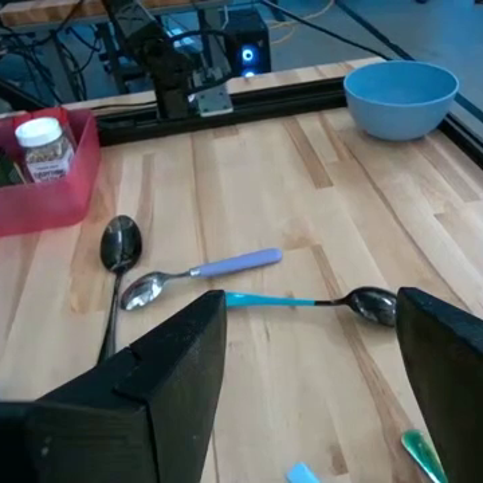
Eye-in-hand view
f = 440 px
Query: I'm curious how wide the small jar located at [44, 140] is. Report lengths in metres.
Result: roughly 0.050 metres
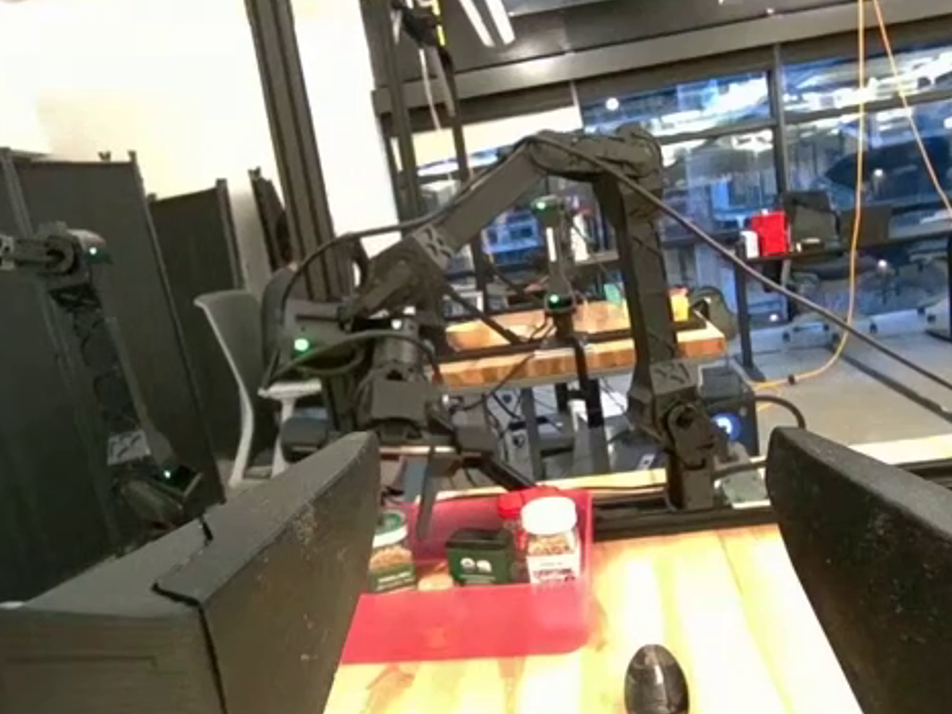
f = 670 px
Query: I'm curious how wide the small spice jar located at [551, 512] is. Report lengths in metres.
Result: roughly 0.042 metres
